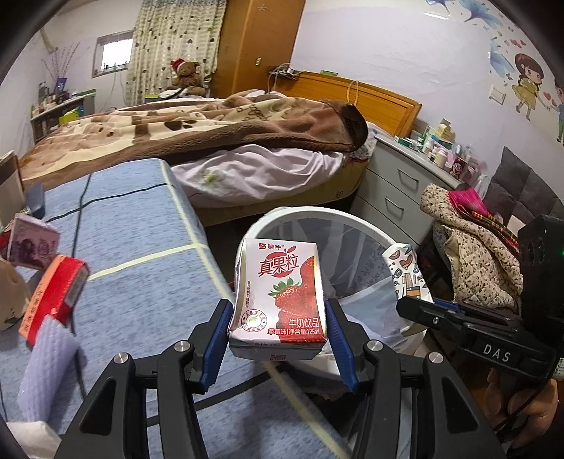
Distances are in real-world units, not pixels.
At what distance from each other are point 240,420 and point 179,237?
198 mm

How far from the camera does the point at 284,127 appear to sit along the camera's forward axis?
742mm

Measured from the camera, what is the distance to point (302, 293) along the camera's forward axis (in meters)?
0.120

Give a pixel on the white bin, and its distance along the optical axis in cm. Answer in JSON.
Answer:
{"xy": [353, 219], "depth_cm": 31.9}

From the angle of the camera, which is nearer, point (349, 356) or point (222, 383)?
point (349, 356)

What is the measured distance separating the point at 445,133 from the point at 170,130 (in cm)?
130.1

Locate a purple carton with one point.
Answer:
(32,244)

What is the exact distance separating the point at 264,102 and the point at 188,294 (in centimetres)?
99.2

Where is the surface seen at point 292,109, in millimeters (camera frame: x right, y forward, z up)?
(56, 861, 638)

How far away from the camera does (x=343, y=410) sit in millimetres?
208

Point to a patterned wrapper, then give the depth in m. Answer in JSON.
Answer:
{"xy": [405, 272], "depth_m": 0.172}

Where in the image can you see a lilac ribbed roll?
(46,367)

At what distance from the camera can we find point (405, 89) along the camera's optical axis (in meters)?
0.892

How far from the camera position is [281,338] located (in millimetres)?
99

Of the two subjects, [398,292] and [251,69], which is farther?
[251,69]

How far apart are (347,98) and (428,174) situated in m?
0.907

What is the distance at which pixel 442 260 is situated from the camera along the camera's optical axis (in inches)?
19.93

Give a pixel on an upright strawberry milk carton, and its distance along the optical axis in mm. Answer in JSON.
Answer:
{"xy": [279, 295], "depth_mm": 118}

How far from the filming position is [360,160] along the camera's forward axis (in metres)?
0.830

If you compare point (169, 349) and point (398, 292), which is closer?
point (169, 349)

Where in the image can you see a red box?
(53, 293)

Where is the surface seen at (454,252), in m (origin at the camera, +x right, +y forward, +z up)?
(0.462, 0.438, -0.013)

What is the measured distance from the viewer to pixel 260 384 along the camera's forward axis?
5.57 inches
